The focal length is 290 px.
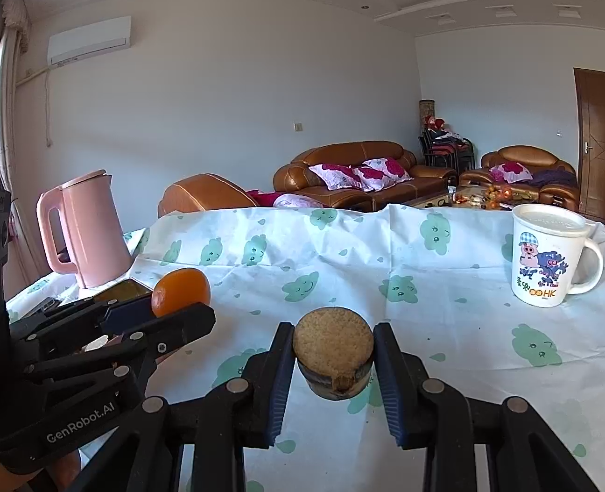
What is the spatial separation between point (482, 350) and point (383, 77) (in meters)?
4.22

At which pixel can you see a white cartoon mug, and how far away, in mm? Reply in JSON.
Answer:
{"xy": [546, 258], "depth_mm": 206}

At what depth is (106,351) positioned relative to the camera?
95 mm

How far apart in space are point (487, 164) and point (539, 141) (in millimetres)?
914

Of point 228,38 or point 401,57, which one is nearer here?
point 228,38

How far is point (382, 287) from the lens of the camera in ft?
1.06

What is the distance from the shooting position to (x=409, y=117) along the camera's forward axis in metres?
3.90

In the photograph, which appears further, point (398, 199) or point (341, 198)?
point (398, 199)

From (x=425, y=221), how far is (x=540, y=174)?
331.4cm

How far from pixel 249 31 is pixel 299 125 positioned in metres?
1.23

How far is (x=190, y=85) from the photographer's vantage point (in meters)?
2.19

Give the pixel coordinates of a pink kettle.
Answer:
(84, 234)

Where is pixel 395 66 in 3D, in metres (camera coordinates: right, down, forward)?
(1.319, -2.724, 3.538)

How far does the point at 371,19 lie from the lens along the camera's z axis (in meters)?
3.09

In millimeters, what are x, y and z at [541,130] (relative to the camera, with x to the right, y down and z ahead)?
(3148, -1632, 2619)

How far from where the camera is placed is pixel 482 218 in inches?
13.81

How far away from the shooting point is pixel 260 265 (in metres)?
0.43

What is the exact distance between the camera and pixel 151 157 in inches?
85.42

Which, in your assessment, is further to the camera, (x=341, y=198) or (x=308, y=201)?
(x=341, y=198)
